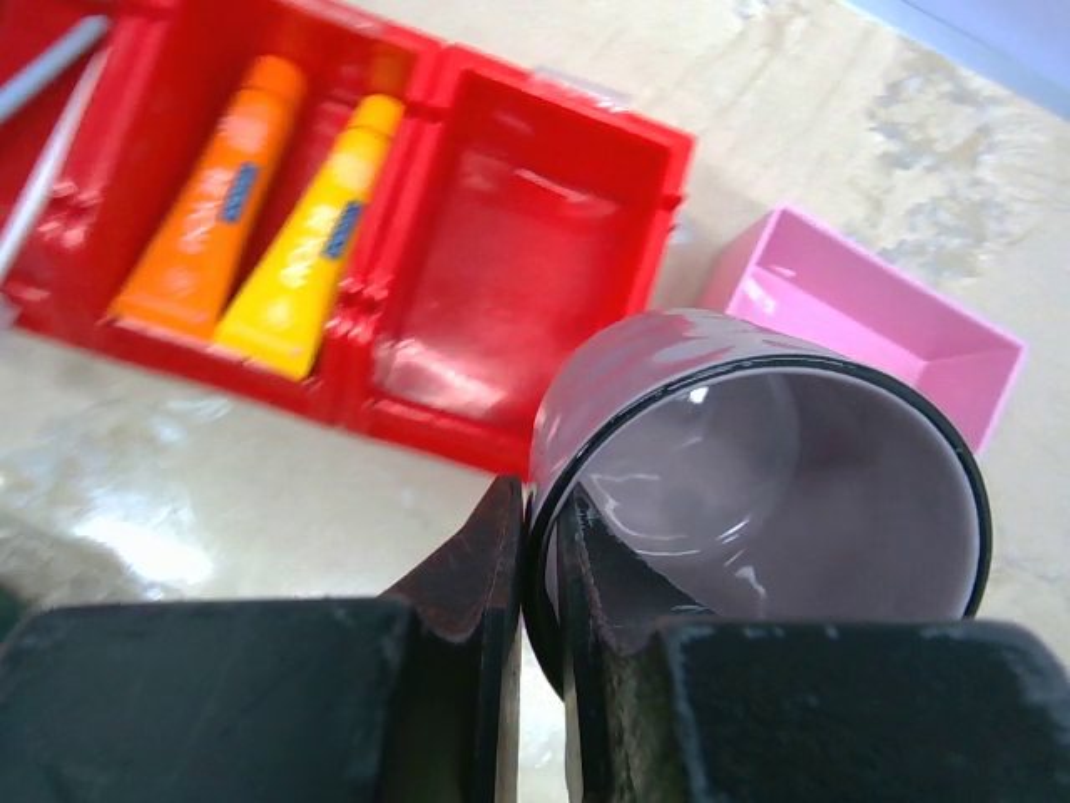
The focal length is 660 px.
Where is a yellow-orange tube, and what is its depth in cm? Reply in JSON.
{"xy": [273, 325], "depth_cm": 30.4}
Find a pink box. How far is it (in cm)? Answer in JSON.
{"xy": [789, 276], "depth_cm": 37.7}
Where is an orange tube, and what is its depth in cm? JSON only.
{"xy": [176, 291], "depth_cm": 29.8}
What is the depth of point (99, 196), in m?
0.265
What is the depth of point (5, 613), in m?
0.307
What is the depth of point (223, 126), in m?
0.312
